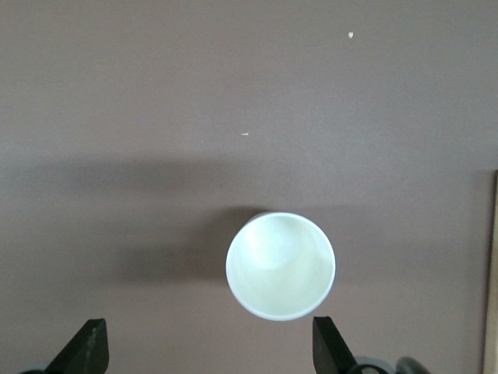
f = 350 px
Prompt: How far forward must the end effector still travel before its fingertips come level with the cup? [m] Leave out the unit.
Response: 0.151

Prompt: Does the cup sit on the left-hand side of the gripper in this picture? (Y/N)
Response: N

